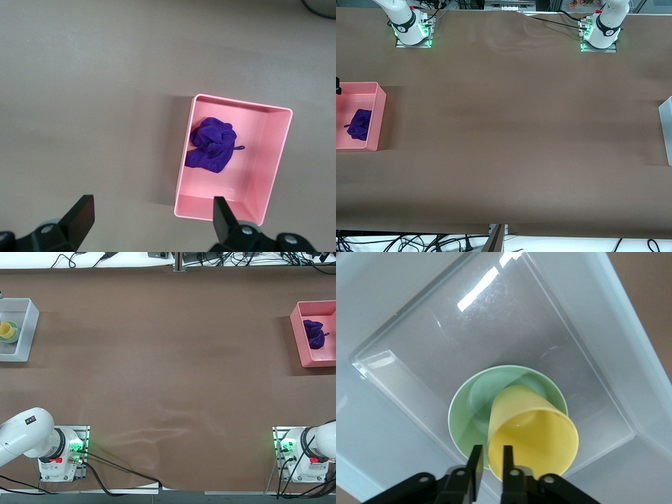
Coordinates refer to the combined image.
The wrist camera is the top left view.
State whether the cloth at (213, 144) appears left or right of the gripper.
Right
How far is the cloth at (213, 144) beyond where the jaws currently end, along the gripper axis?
14.8in
